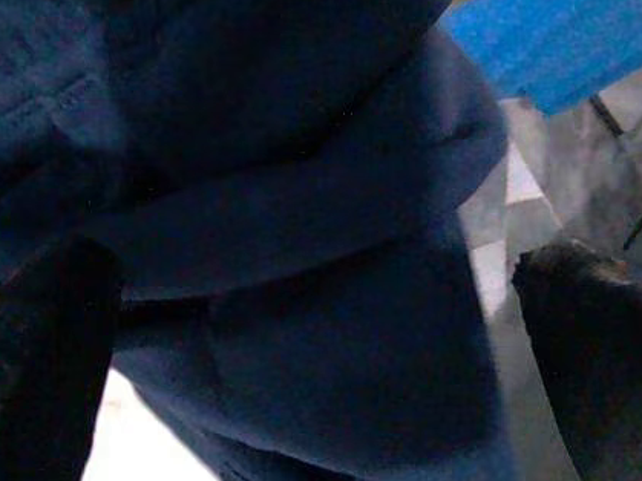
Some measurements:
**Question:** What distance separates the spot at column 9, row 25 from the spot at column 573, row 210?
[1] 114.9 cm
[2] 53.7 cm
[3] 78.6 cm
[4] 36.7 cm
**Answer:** 1

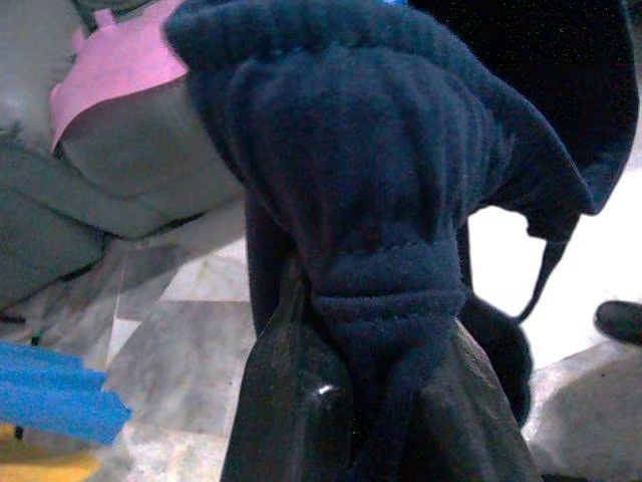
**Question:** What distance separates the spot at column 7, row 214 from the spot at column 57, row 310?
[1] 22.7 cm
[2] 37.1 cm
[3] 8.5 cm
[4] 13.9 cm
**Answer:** 2

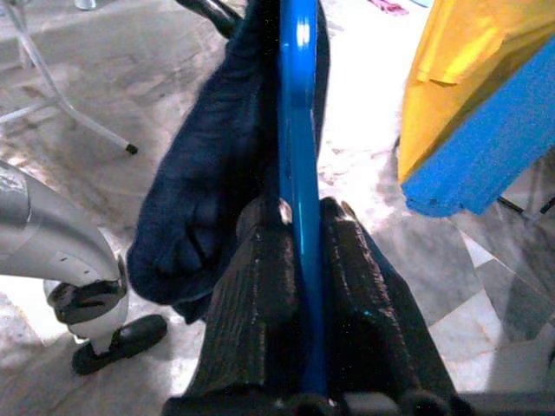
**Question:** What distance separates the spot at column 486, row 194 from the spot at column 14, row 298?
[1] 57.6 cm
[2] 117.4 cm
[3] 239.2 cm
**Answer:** 2

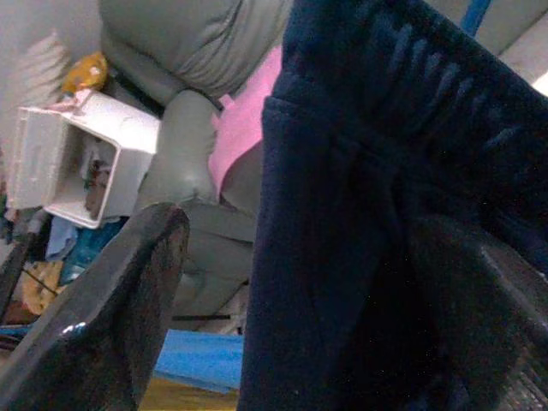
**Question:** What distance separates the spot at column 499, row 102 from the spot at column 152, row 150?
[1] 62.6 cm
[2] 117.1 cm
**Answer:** 2

